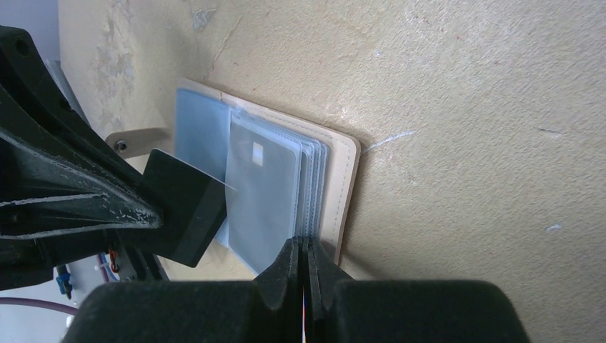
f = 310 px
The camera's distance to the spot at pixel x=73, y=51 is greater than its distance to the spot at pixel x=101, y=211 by 22 centimeters.
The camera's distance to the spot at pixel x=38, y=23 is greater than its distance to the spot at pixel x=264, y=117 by 27 centimeters.
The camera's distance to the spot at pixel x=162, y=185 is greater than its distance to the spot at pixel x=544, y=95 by 10 centimeters.
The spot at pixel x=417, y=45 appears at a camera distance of 11 centimeters.
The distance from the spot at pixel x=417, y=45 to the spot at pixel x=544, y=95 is 4 centimeters.
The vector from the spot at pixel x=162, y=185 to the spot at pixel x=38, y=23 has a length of 44 centimeters.
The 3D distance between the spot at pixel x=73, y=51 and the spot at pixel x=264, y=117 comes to 40 centimeters.
